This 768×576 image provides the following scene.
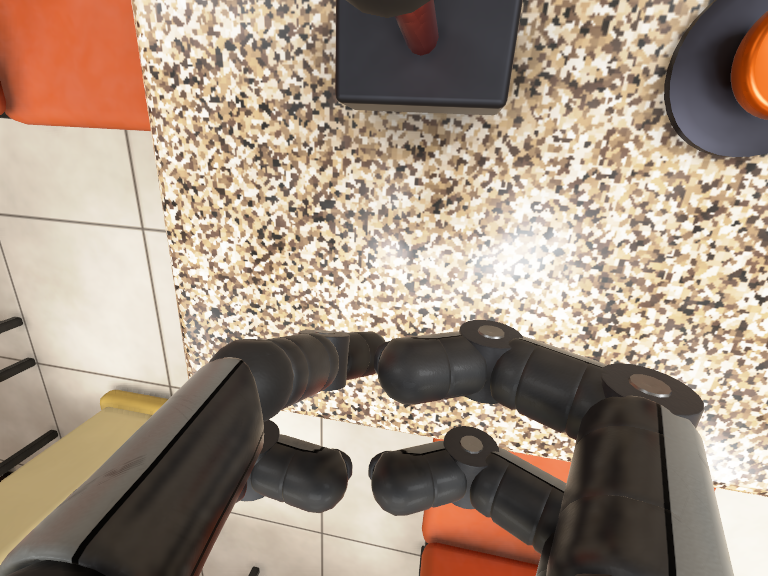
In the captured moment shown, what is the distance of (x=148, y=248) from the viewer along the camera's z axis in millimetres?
1187

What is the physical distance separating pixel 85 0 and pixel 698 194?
2.377 feet

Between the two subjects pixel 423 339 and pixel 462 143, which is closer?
pixel 423 339

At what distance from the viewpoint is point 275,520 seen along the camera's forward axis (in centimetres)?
151.1

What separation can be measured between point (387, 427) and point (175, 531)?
0.301 m

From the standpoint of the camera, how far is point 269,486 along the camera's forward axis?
9.7 centimetres

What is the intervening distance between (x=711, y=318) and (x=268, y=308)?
0.325 m

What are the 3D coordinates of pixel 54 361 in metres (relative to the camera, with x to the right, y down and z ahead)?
(-1.310, 0.292, 1.442)

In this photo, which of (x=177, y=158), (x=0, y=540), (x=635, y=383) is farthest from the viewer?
(x=0, y=540)

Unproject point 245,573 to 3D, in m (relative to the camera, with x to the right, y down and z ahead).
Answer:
(-0.637, 1.314, 1.669)

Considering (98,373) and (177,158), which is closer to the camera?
(177,158)

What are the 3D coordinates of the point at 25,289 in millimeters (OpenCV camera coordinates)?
(-1329, 6, 1345)

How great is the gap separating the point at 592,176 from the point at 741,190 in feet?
0.277

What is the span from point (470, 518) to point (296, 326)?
0.568 m

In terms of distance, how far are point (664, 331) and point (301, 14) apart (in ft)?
1.059

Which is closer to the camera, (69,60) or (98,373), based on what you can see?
(69,60)

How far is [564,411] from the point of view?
77 mm

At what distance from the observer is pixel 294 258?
28.8cm

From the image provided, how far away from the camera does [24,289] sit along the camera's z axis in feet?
4.415

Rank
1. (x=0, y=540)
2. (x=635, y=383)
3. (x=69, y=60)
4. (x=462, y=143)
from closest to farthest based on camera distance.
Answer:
(x=635, y=383)
(x=462, y=143)
(x=69, y=60)
(x=0, y=540)

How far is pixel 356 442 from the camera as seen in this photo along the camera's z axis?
1.294 meters

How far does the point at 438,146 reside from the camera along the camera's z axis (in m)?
0.241

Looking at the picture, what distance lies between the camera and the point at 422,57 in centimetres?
18.0
